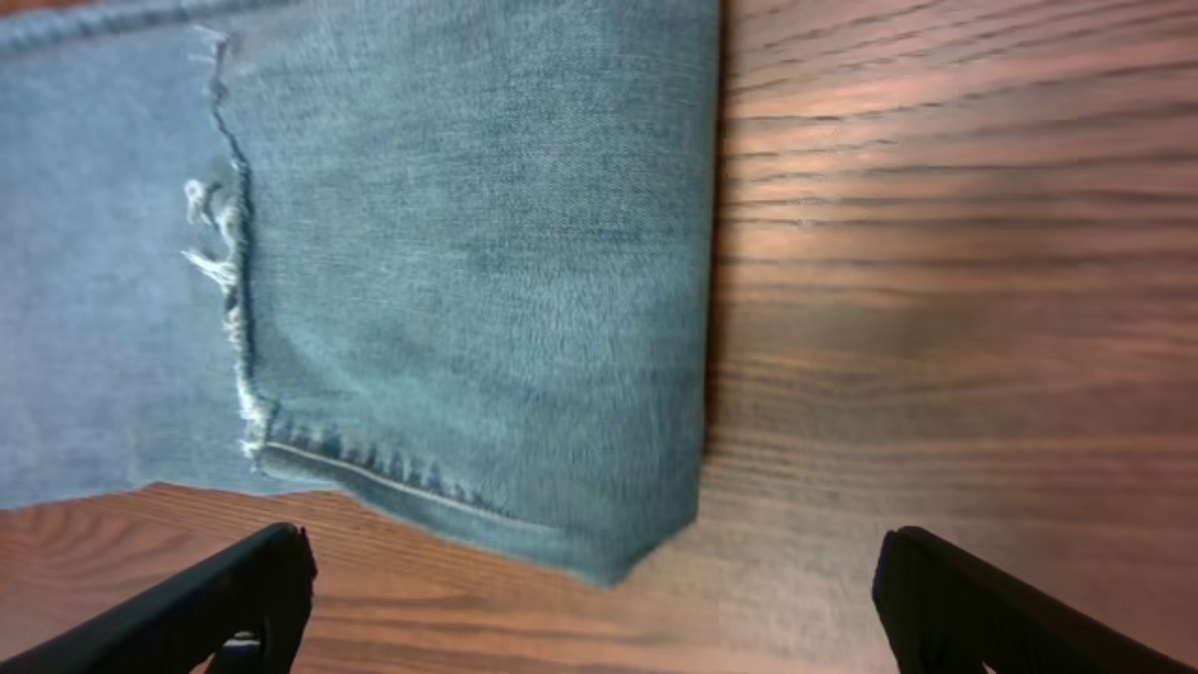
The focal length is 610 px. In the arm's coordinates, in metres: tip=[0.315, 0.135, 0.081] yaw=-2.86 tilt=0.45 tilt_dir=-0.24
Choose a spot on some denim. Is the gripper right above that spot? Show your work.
Denim: at (418, 165)
Spot straight below the gripper: (713, 398)
Gap right in the image ~ -0.091 m
Gap up in the image ~ 0.065 m
Image right, in the arm's axes = (cos(yaw), sin(yaw)) = (cos(-2.86), sin(-2.86)) = (-0.961, -0.278)
Image up, in the arm's axes = (-sin(yaw), cos(yaw)) = (0.278, -0.961)
Move = gap right * image right + gap up * image up = -0.091 * (-0.961, -0.278) + 0.065 * (0.278, -0.961) = (0.106, -0.037) m
Goal = tip + move = (0.315, 0.135) + (0.106, -0.037) = (0.421, 0.098) m
Distance to move = sqrt(0.106**2 + (-0.037)**2) = 0.112 m
Lined up (within 0.02 m)? 0.112 >= 0.02, so no
